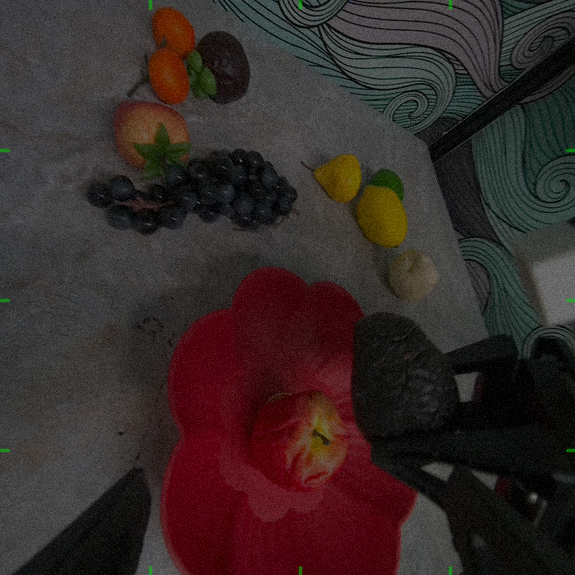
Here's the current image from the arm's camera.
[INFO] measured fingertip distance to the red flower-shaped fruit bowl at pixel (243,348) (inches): 7.6
